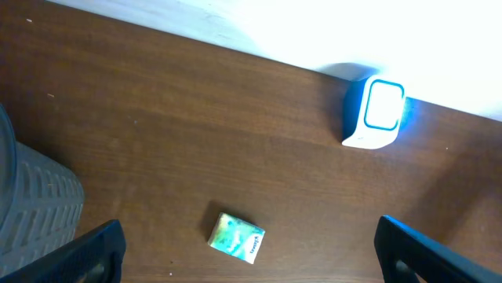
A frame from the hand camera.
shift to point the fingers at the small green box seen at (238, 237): left by 2.1 centimetres / down by 23.0 centimetres
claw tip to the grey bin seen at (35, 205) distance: 21.3 centimetres
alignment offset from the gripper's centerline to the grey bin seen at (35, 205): left by 17.9 centimetres / down by 6.7 centimetres
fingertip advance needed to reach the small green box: 21.4 centimetres
